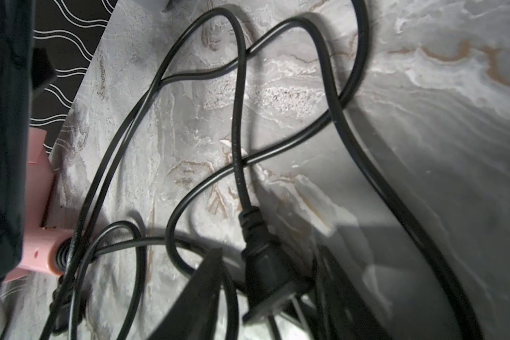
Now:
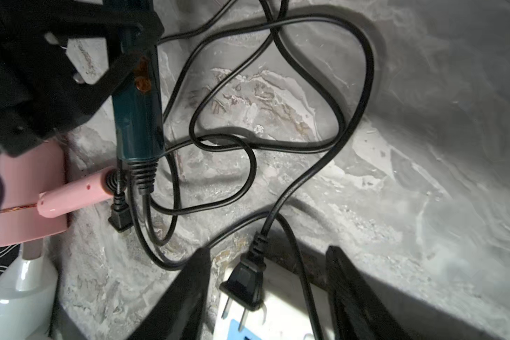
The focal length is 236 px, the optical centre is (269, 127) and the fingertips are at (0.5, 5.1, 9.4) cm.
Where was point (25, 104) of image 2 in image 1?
out of view
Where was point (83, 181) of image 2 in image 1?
[37, 242]
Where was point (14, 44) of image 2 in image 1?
out of view
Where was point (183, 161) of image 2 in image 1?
[154, 265]
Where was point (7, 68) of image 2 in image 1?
out of view
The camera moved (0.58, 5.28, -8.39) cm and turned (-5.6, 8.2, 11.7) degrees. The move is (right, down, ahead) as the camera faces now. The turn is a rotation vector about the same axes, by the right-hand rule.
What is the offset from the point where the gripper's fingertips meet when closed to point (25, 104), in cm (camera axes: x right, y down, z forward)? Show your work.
Same point in image 1: out of view, so can't triangulate
Depth by eye: about 13.1 cm
Right of the camera = (x - centre x) * depth / focal length = (25 - 269) * 13.1 / 236 = -13.5 cm
Down from the camera = (y - centre y) * depth / focal length = (104 - 127) * 13.1 / 236 = -1.3 cm
Offset = (right, down, depth) - fingertips = (-13.5, -1.3, 13.1) - (0.5, 5.1, 9.4) = (-14.0, -6.4, 3.7) cm
Between the fingers? no
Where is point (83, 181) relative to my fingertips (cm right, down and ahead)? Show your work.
Same point in image 1: (37, 242)
Lens distortion: small
Corrected for the turn = (37, 242) rotated by (5.6, -8.2, -11.7) degrees = (7, 282)
Disparity in y = 282 - 181 = 101 px
Pixels from centre = 282 - 127 = 155 px
Depth = (focal length * move down - pixels from centre * move ahead) / disparity = (236 * 5.28 - 155 * (-8.39)) / 101 = (1246.08 - (-1300.45)) / 101 = 2546.53 / 101 = 25.2 cm
Right of the camera: about -19.9 cm
Down from the camera: about 5.4 cm
Offset = (right, down, depth) - fingertips = (-19.9, 5.4, 25.2) - (0.5, 5.1, 9.4) = (-20.4, 0.3, 15.8) cm
Between the fingers? no
